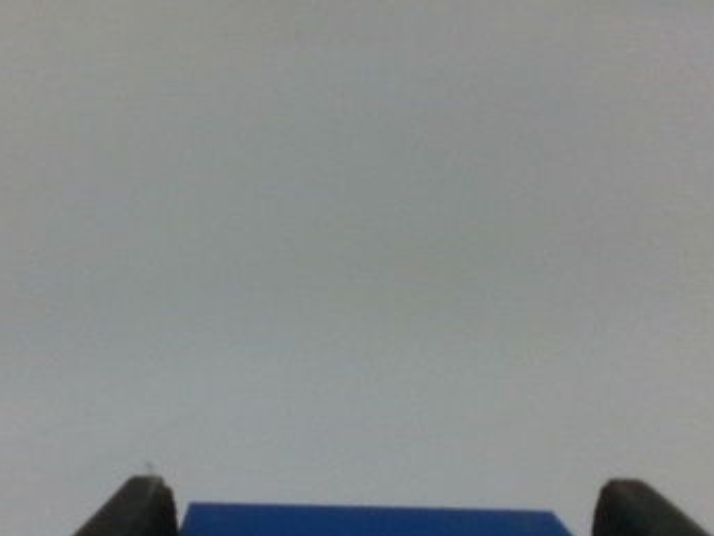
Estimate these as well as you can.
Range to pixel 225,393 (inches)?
The depth is 11.5 in.
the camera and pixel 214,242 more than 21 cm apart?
Yep
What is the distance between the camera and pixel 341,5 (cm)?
Roughly 30.0 cm from the viewpoint.
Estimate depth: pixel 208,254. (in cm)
Looks like 29.4 cm.
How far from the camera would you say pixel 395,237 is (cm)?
29.7 cm, roughly.
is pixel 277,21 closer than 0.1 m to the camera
Nope
